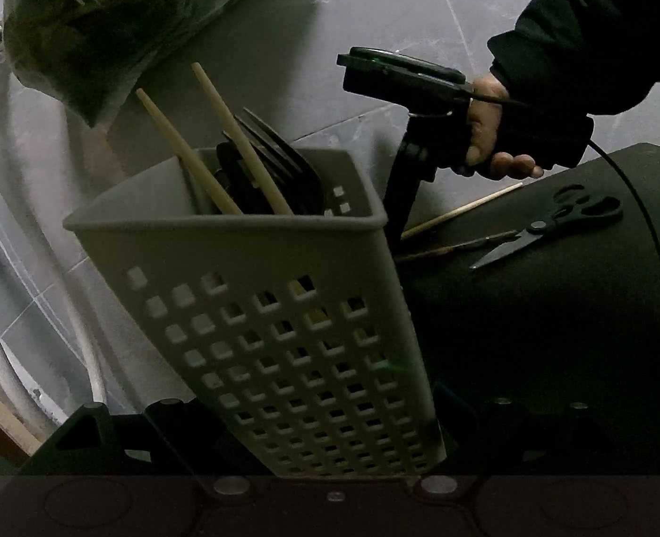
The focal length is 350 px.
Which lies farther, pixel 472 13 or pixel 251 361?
pixel 472 13

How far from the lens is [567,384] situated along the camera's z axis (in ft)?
0.53

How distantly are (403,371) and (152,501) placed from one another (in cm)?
7.8

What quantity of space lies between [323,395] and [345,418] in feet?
0.04

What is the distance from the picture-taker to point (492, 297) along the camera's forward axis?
0.824ft

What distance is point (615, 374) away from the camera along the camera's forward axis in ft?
0.49

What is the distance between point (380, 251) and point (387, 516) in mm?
57

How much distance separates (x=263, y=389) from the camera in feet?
0.35

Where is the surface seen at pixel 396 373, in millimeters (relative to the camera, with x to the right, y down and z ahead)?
(20, 31, 103)

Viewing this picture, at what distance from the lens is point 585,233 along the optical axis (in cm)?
26.7

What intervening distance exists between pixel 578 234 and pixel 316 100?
1.690ft

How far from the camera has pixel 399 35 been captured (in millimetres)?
580

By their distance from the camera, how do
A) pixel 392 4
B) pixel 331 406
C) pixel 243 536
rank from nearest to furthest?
pixel 243 536 < pixel 331 406 < pixel 392 4

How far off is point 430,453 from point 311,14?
27.72 inches

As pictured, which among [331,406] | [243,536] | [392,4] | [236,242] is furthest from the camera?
[392,4]

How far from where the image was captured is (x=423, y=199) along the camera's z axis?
38.2 cm

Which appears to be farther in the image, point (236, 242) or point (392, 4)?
point (392, 4)

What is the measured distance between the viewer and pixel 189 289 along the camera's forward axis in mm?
91

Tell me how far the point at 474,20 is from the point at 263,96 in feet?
1.53

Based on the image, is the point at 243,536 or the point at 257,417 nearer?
the point at 243,536

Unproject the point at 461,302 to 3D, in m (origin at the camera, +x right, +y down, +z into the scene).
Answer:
(0.103, 0.025, 0.262)

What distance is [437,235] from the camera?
0.37 m

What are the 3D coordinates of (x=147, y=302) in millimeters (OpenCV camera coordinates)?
(-51, 9, 90)
